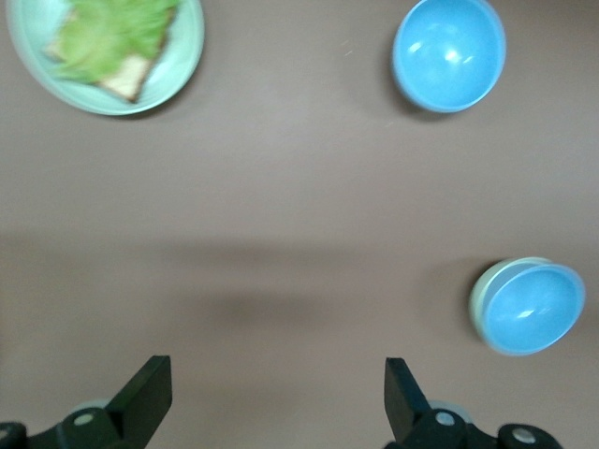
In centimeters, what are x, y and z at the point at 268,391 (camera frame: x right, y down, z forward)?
(-5.0, 23.6, 52.4)

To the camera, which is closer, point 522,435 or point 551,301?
point 522,435

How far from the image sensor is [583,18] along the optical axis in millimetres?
488

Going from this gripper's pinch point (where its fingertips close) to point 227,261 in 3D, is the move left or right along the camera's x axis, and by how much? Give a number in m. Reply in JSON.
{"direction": "left", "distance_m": 0.090}

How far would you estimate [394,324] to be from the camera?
0.529m

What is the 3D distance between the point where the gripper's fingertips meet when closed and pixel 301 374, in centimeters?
39.1

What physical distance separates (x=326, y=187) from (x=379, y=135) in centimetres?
10.0

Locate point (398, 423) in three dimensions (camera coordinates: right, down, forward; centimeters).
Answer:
(3.4, 6.9, 12.8)

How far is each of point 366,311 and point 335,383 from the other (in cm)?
11.8

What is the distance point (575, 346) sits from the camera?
0.572 m

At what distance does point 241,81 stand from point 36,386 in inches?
19.40

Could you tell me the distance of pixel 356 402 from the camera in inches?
21.33

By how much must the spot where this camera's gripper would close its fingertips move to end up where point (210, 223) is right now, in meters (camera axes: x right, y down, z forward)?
(-0.111, -0.069, 0.312)

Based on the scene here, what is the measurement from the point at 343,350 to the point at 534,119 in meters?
0.425

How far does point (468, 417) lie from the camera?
56.4cm

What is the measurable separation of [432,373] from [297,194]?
0.343 metres

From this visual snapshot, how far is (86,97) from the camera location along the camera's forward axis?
425mm

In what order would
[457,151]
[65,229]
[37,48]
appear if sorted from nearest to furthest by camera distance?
[37,48]
[65,229]
[457,151]

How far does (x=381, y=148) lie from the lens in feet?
1.596

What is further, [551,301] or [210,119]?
[551,301]

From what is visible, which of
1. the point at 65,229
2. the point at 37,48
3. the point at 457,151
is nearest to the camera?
the point at 37,48

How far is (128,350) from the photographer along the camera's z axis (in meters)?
0.494

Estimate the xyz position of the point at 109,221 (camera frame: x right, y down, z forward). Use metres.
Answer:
(-0.248, -0.009, 0.465)

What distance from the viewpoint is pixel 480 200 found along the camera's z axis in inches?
20.24

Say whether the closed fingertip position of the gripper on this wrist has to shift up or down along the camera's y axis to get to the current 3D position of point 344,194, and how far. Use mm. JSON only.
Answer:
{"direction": "up", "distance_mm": 109}

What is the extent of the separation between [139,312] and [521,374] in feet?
1.915
